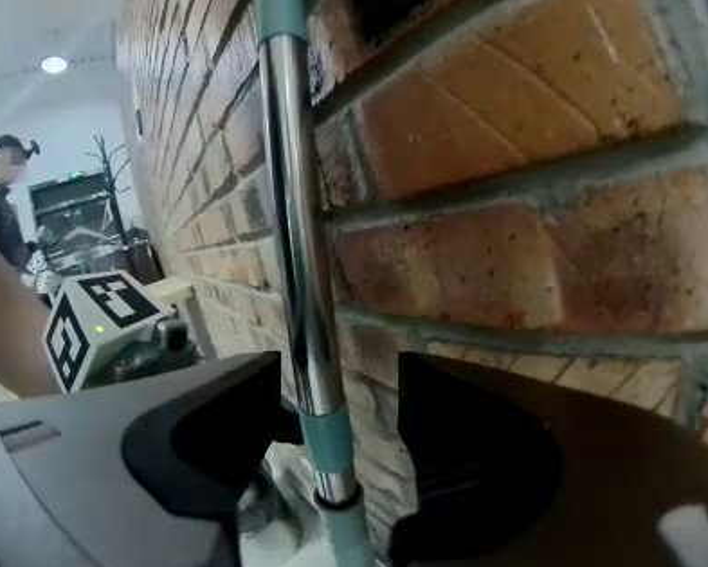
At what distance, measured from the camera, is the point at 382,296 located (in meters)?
0.154

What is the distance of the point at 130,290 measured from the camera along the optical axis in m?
0.187

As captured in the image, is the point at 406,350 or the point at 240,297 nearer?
the point at 406,350

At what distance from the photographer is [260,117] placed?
169mm

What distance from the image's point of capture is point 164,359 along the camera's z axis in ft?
0.615

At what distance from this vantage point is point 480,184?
0.089m

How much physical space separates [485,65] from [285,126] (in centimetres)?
8.5

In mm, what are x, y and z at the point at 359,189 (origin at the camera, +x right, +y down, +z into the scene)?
(3, -47, 132)

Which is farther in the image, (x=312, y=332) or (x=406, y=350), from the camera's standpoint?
(x=406, y=350)

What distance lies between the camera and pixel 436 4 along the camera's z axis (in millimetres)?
63

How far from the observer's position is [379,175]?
0.119 meters

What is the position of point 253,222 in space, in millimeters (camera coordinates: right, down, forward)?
(-98, -58, 248)

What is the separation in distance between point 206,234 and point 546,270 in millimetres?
463

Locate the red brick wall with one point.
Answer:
(606, 148)

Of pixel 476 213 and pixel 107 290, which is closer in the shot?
pixel 476 213

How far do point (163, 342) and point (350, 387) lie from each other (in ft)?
0.512

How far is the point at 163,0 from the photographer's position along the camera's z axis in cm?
25.0

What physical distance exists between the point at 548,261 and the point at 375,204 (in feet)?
0.261
